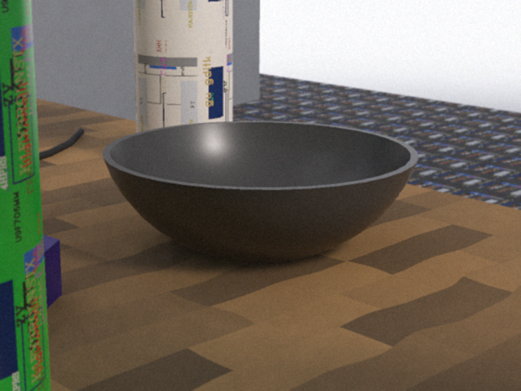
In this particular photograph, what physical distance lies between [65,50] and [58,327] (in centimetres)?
399.9

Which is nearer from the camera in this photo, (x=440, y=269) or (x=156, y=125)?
(x=440, y=269)

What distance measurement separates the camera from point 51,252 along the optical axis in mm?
329

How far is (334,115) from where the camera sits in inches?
201.62

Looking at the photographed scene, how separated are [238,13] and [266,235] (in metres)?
5.03

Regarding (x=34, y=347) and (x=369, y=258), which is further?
(x=369, y=258)

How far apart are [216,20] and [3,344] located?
313mm

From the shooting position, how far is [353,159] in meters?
0.43

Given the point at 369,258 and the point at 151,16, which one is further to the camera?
the point at 151,16

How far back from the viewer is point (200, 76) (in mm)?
509

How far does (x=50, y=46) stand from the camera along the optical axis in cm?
409.8

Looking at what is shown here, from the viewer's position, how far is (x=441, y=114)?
5174 mm

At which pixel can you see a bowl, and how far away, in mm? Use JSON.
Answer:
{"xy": [260, 164], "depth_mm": 449}

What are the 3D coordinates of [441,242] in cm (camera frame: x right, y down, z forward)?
(7.5, 1.9, 40.5)

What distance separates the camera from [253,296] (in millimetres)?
342

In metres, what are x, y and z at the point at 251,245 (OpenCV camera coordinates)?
(-0.003, 0.018, 0.355)

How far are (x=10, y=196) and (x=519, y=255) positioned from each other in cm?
23.6

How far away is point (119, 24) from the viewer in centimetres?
445.5
